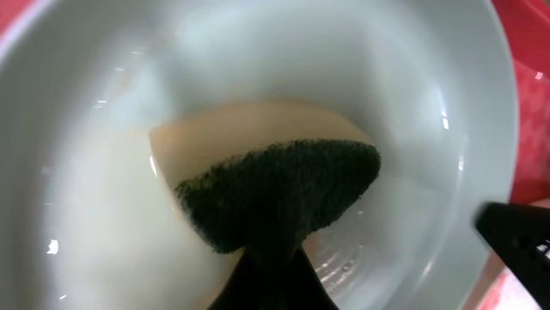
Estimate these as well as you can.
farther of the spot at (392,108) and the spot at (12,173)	spot at (392,108)
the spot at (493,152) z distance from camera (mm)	122
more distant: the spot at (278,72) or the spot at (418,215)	spot at (418,215)
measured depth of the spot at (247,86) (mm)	86
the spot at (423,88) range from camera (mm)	112
